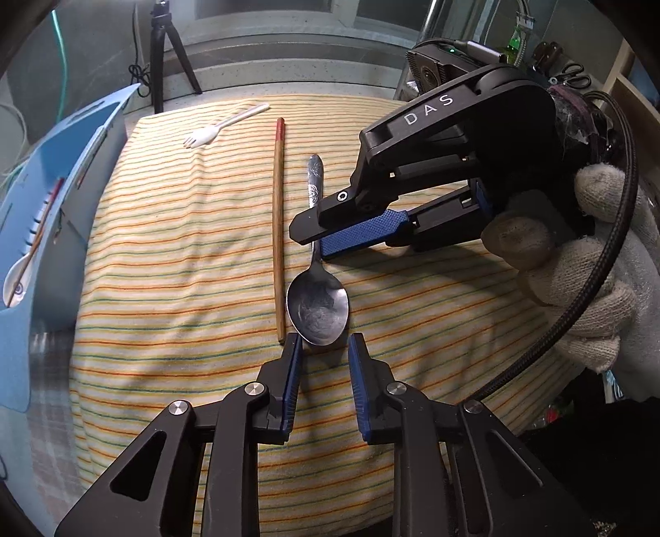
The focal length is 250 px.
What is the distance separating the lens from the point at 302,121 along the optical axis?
23.2 cm

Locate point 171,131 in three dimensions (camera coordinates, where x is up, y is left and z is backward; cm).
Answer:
(15.7, 16.9, -20.9)

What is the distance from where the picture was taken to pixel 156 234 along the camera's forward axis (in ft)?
0.490

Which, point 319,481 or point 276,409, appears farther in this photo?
point 319,481

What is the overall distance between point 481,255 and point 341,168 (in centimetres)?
13.4

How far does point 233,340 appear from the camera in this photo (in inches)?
4.86

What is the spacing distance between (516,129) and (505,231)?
0.148 ft

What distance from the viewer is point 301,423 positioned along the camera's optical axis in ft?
0.360

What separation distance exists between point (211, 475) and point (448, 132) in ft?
0.412

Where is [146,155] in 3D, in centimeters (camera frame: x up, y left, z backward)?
(11.8, 17.8, -18.6)

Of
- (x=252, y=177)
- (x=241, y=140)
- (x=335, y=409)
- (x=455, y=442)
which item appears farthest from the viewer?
(x=241, y=140)

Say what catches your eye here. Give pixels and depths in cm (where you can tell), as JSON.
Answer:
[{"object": "blue utensil basket", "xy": [45, 199]}, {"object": "white plastic fork", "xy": [204, 136], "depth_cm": 20.2}, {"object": "tripod", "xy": [158, 55]}, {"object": "white spoon", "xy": [16, 276]}, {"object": "metal spoon", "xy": [317, 304], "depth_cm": 13.8}, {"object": "striped cloth", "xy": [185, 247], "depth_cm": 14.7}]

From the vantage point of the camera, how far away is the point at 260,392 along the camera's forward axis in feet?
0.248

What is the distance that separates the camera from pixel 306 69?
1.164 feet

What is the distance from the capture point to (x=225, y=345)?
4.78 inches

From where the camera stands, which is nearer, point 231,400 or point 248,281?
point 231,400

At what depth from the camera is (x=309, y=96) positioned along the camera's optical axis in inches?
10.27

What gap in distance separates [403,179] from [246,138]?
18.0 centimetres
